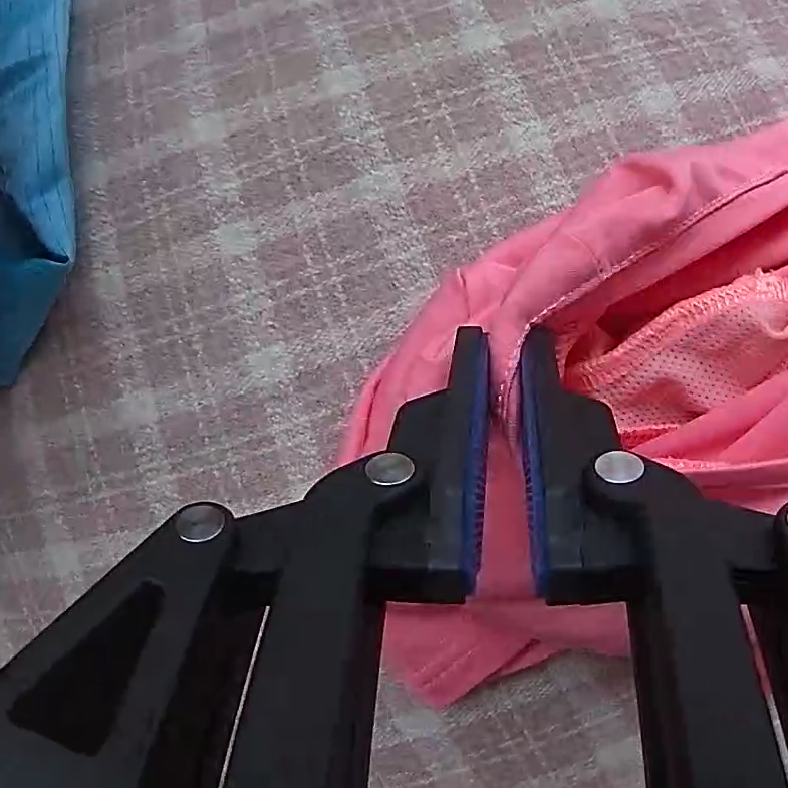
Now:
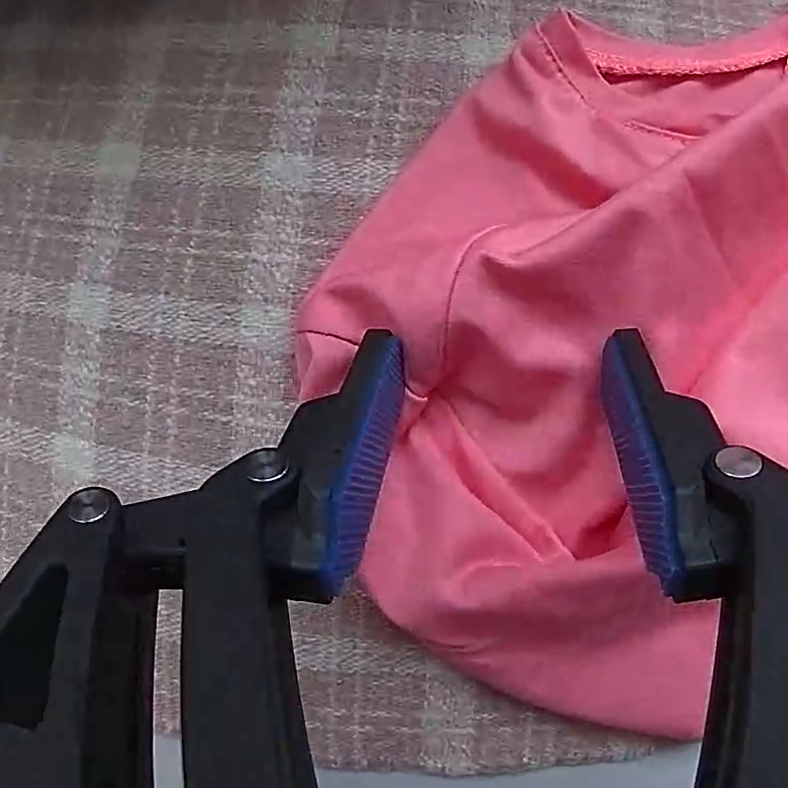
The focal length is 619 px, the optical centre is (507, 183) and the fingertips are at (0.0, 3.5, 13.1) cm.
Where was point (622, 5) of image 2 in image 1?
[135, 472]
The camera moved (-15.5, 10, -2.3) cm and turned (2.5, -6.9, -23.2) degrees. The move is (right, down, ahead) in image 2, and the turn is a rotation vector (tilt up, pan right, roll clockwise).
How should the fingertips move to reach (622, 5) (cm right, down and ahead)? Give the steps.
Match in image 1: (135, 472)
Lens distortion: too large to triangulate
Depth by eye: about 17.9 cm
Right of the camera: about 3.5 cm
Down from the camera: about -5.4 cm
From the fingertips = (right, down, depth) - fingertips = (3.5, -5.4, 17.9) - (0.0, 3.5, 13.1) = (3.5, -8.9, 4.8) cm
Between the fingers? no
